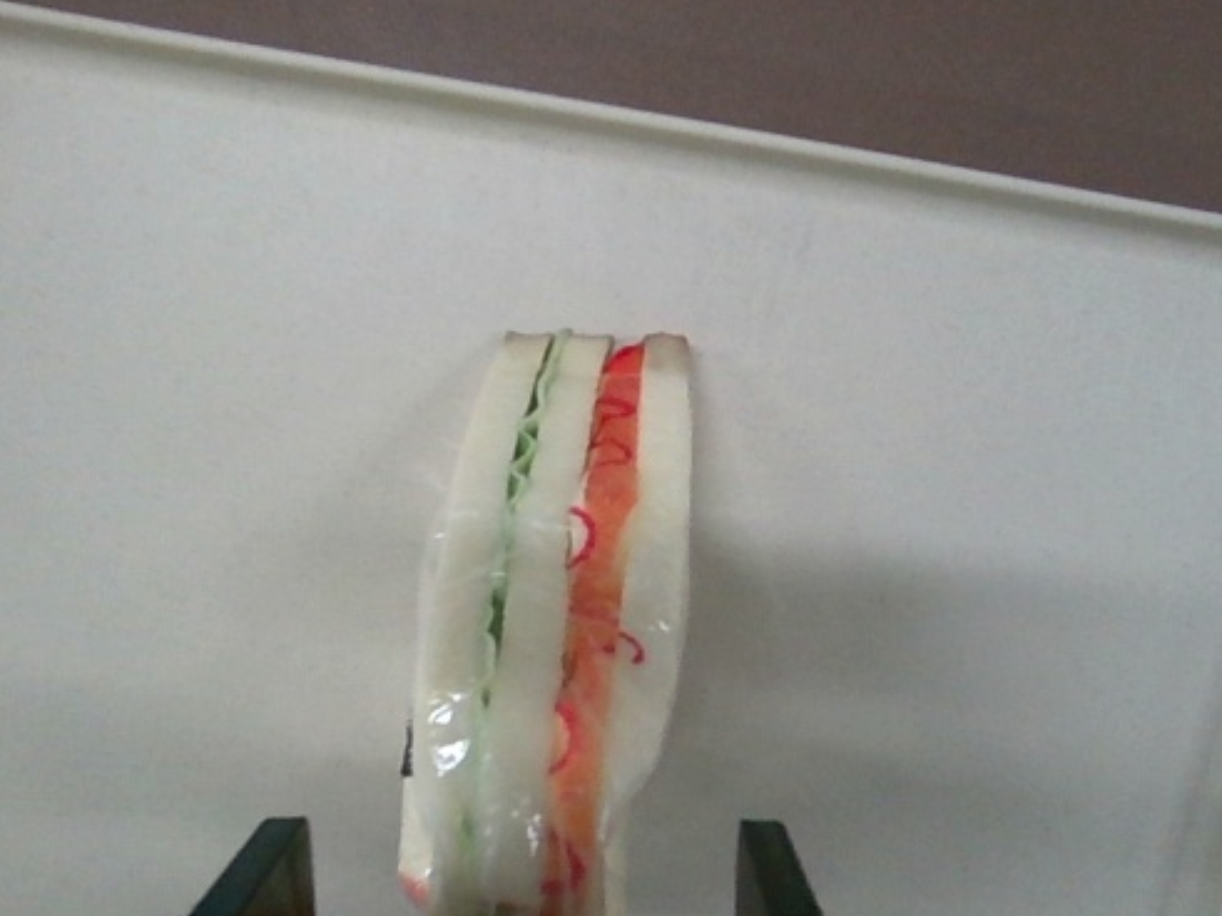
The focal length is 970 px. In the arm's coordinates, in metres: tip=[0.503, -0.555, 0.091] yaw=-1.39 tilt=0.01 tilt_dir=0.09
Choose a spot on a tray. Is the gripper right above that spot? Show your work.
Tray: at (98, 429)
Spot straight below the gripper: (532, 835)
Offset right in the picture ≈ -0.113 m
Offset up in the picture ≈ 0.068 m
Picture right, in the arm's axes = (cos(yaw), sin(yaw)) = (cos(-1.39), sin(-1.39)) = (0.180, -0.984)
Picture up, in the arm's axes = (-sin(yaw), cos(yaw)) = (0.984, 0.180)
Move = offset right × picture right + offset up × picture up = -0.113 × (0.180, -0.984) + 0.068 × (0.984, 0.180) = (0.047, 0.123) m
Target = tip + move = (0.503, -0.555) + (0.047, 0.123) = (0.550, -0.432) m
Distance to move = √(0.047² + 0.123²) = 0.132 m
Lined up (within 0.02 m)? 0.132 ≥ 0.02, so no
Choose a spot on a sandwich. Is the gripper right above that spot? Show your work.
Sandwich: at (548, 680)
Spot straight below the gripper: (532, 835)
Offset right in the picture ≈ 0.003 m
Offset up in the picture ≈ 0.027 m
Picture right, in the arm's axes = (cos(yaw), sin(yaw)) = (cos(-1.39), sin(-1.39)) = (0.180, -0.984)
Picture up, in the arm's axes = (-sin(yaw), cos(yaw)) = (0.984, 0.180)
Move = offset right × picture right + offset up × picture up = 0.003 × (0.180, -0.984) + 0.027 × (0.984, 0.180) = (0.027, 0.002) m
Target = tip + move = (0.503, -0.555) + (0.027, 0.002) = (0.530, -0.553) m
Distance to move = √(0.027² + 0.002²) = 0.027 m
Lined up (within 0.02 m)? 0.027 ≥ 0.02, so no
